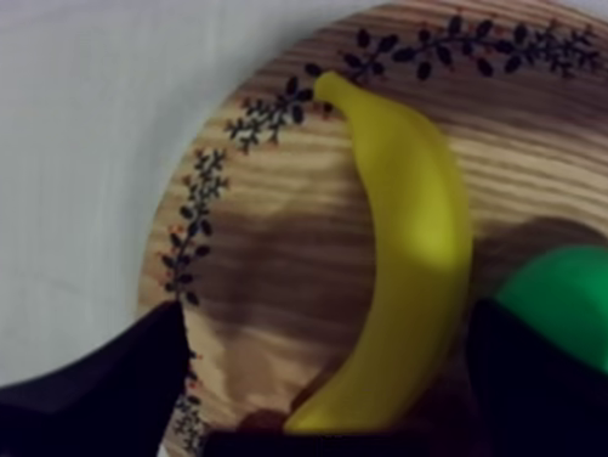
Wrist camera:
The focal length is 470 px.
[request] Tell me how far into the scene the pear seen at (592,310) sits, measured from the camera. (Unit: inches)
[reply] Depth: 4.3 inches.
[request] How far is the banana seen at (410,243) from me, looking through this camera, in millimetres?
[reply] 144 millimetres from the camera.
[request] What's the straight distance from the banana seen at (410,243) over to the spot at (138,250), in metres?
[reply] Around 0.143 metres, point to point.
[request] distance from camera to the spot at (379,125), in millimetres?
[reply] It's 152 millimetres away.
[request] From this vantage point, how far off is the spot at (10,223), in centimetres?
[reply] Somewhere near 26.6 centimetres.
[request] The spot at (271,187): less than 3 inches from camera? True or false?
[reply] false
